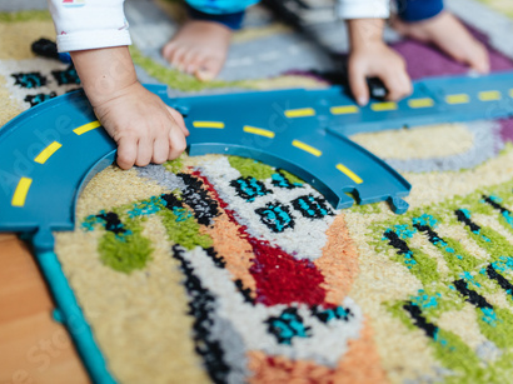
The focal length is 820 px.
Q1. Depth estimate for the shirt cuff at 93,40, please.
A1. 58.2 cm

